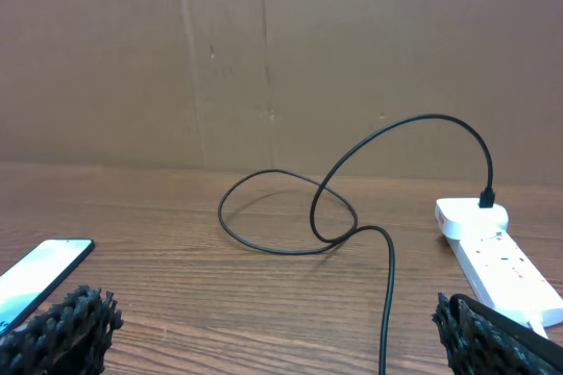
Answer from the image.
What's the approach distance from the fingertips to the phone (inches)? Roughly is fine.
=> 8
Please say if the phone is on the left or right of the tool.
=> left
